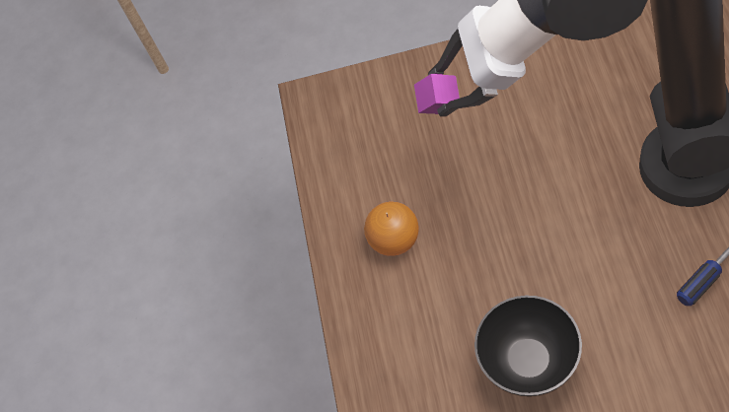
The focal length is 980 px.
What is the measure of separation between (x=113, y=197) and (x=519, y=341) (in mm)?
1330

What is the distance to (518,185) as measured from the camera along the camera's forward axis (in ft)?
4.817

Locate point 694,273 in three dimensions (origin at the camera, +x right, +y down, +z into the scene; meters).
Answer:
(0.455, 0.093, 1.336)

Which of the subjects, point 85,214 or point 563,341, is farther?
point 85,214

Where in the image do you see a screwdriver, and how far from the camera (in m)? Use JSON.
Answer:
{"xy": [707, 274], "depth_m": 1.320}

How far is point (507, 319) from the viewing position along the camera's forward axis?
4.400ft

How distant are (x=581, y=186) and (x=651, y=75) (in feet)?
0.753

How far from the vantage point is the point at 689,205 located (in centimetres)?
139.6

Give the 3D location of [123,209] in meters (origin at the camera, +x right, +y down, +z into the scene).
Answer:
(-0.575, 0.008, 2.351)

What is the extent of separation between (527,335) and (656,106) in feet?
1.190

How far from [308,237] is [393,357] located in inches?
9.39

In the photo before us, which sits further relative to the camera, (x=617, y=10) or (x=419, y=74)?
(x=419, y=74)

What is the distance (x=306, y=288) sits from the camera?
216.4cm

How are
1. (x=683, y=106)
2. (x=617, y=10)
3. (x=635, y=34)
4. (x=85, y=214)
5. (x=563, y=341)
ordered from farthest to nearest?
1. (x=85, y=214)
2. (x=635, y=34)
3. (x=563, y=341)
4. (x=683, y=106)
5. (x=617, y=10)

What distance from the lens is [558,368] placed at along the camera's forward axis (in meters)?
1.309

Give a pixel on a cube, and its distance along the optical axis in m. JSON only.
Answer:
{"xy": [435, 92], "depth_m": 1.210}

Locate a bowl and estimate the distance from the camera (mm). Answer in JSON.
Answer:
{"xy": [528, 345], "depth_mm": 1339}

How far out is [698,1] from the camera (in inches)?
41.64

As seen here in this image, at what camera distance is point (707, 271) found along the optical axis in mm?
1323

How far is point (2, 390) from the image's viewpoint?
7.111 ft
